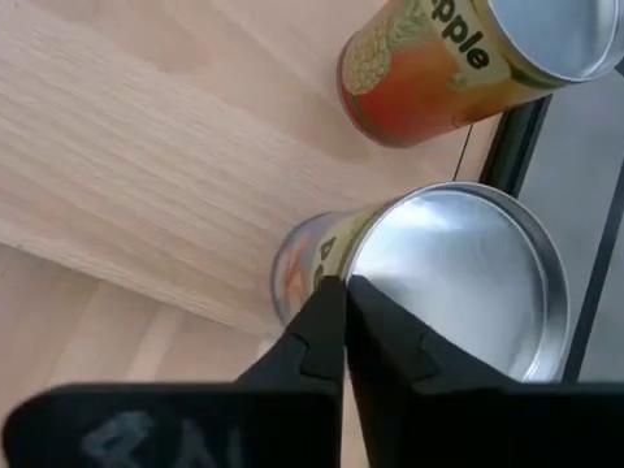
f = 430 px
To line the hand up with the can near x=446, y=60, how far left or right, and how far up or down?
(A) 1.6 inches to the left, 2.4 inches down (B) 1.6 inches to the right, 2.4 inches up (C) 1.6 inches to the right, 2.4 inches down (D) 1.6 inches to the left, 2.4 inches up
B
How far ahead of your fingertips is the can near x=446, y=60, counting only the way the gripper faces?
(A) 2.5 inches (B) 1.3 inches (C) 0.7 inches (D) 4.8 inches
A
